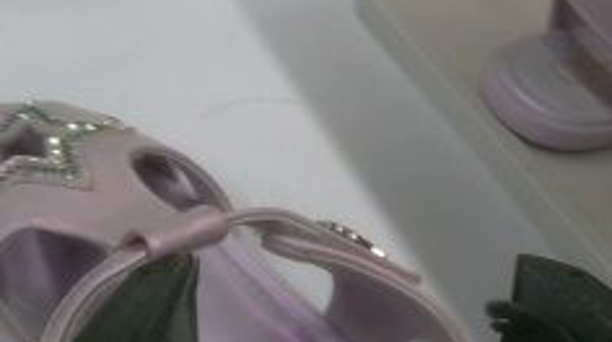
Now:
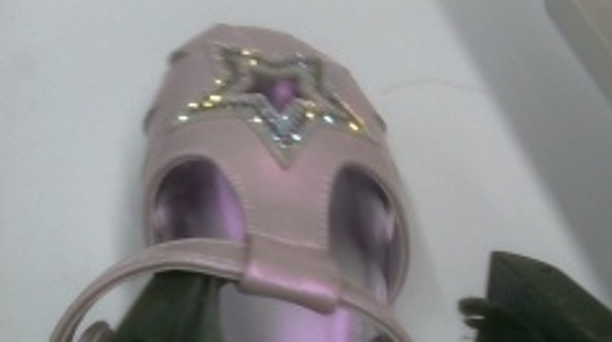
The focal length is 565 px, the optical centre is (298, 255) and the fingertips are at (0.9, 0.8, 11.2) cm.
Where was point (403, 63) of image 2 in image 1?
[218, 87]
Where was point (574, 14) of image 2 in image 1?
[379, 15]
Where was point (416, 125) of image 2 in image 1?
[235, 143]
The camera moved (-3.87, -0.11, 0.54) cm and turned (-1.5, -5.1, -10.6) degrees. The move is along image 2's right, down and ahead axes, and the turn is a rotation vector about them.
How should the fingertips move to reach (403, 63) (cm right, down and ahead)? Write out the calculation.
In image 1: (218, 87)
Lens distortion: small
Without the rotation = (218, 87) rotated by (1.5, 5.1, 10.6) degrees = (302, 65)
Shift in x = 302 − 403 = -101 px
Pixels from centre = 302 − 298 = 4 px
Depth = (focal length × move right − pixels from centre × move ahead) / shift = (565 × (-3.87) − 4 × 0.54) / (-101) = (-2186.55 − 2.16) / (-101) = -2188.71 / (-101) = 21.7 cm
Right of the camera = (x − centre x) × depth / focal length = (403 − 298) × 21.7 / 565 = 4.0 cm
Down from the camera = (y − centre y) × depth / focal length = (63 − 255) × 21.7 / 565 = -7.4 cm
From the fingertips = (right, down, depth) − fingertips = (4.0, -7.4, 21.7) − (0.9, 0.8, 11.2) = (3.1, -8.2, 10.5) cm
Between the fingers? no
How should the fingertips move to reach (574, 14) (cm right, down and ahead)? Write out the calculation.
In image 1: (379, 15)
Lens distortion: small
Without the rotation = (379, 15) rotated by (1.5, 5.1, 10.6) degrees = (478, 17)
Shift in x = 478 − 574 = -96 px
Pixels from centre = 478 − 298 = 180 px
Depth = (focal length × move right − pixels from centre × move ahead) / shift = (565 × (-3.87) − 180 × 0.54) / (-96) = (-2186.55 − 97.2) / (-96) = -2283.75 / (-96) = 23.8 cm
Right of the camera ≈ 11.8 cm
Down from the camera ≈ -10.4 cm
From the fingertips = (right, down, depth) − fingertips = (11.8, -10.4, 23.8) − (0.9, 0.8, 11.2) = (10.9, -11.2, 12.6) cm
Between the fingers? no
